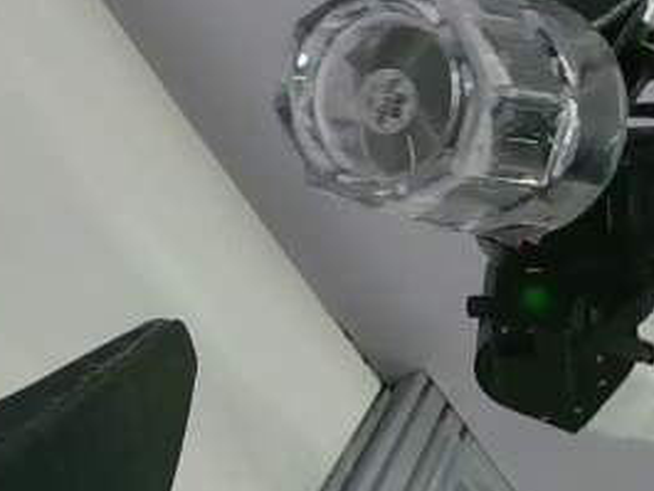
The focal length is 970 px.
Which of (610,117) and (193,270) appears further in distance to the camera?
(193,270)

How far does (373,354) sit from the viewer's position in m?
0.945

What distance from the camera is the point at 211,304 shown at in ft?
2.480

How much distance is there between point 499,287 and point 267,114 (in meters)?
0.495

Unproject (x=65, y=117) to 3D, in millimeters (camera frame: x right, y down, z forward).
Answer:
(-188, -94, 727)

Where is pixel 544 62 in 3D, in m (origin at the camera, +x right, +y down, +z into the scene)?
(0.049, -0.041, 0.214)

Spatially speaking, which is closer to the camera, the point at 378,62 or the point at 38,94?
the point at 378,62

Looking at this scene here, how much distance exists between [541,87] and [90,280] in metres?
0.512

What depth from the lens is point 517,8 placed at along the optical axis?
8.81 inches

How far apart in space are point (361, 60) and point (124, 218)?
0.543 metres

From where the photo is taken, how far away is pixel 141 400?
0.437 feet

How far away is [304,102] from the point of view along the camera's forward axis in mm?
211

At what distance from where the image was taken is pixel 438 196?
198mm

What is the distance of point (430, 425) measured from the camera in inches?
35.72

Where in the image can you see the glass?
(445, 104)

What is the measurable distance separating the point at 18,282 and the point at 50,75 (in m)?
0.179

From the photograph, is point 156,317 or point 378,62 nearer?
point 378,62

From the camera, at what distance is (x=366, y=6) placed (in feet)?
0.665
